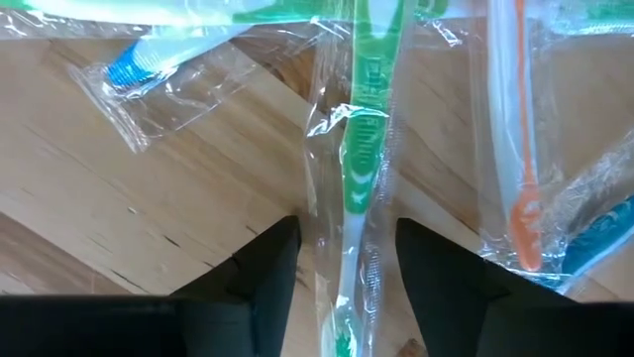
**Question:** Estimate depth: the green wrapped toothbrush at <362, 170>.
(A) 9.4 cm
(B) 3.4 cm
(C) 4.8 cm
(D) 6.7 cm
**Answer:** A

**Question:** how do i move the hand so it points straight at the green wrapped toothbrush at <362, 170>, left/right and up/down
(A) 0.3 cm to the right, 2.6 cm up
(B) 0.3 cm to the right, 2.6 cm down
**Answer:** A

